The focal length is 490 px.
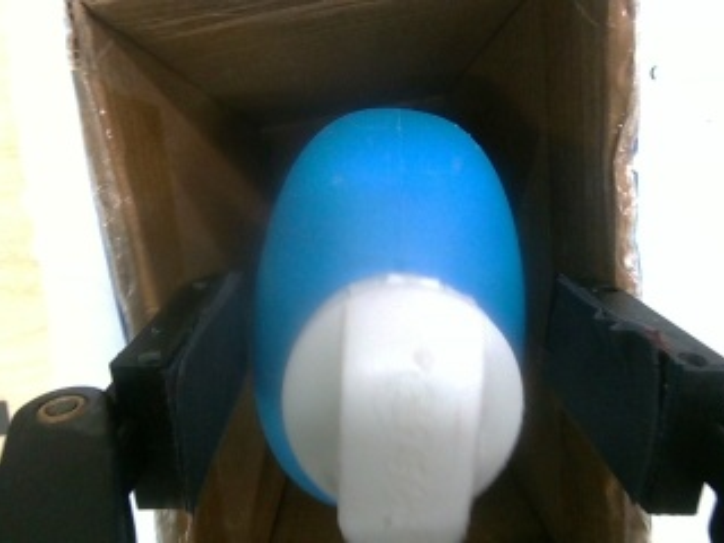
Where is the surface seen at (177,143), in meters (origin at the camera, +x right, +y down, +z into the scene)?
(-0.047, -0.033, 0.125)

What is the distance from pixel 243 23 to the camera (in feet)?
0.36

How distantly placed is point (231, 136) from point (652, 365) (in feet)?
0.50

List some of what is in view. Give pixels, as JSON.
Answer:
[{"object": "white cap", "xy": [399, 397]}]

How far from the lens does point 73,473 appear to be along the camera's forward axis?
0.172 ft

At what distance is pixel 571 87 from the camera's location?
105 millimetres

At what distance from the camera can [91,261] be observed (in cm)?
26.8

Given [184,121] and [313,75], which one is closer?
[184,121]

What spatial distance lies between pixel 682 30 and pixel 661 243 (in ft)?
0.34

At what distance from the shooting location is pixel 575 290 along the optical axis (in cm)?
8.4

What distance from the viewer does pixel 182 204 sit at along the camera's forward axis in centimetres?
12.3

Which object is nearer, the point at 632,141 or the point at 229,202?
the point at 632,141

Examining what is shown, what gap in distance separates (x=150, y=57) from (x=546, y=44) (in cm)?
9.2

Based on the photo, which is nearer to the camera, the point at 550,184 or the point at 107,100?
the point at 107,100

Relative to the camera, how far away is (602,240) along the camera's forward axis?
8.5cm

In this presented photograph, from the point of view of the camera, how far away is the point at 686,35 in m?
0.24

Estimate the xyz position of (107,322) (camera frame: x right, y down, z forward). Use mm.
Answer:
(-144, 29, 272)
